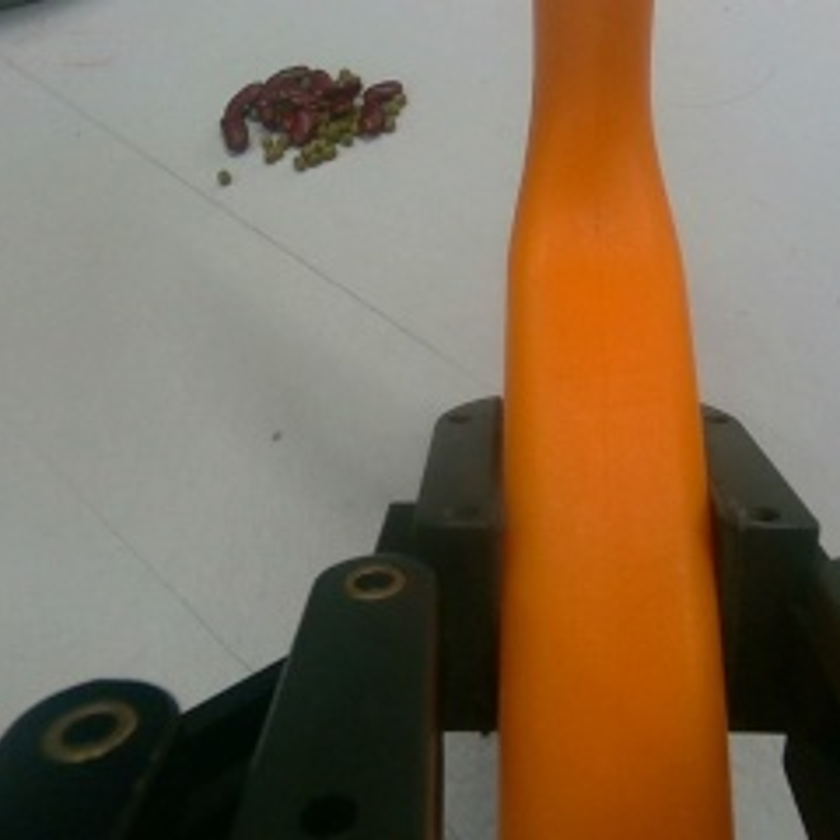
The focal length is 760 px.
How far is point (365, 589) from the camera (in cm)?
7.2
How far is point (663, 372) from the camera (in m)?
0.09
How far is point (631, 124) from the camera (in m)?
0.11
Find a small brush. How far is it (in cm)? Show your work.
Position in the image: (607, 435)
Edges: (502, 424), (702, 417)
Size in pixels = √((702 - 502)² + (424 - 417)²) = 200 px
Physical size ≈ 2.3 cm
Depth = focal length × physical size / size in pixels = 760 × 2.3 / 200 = 8.7 cm
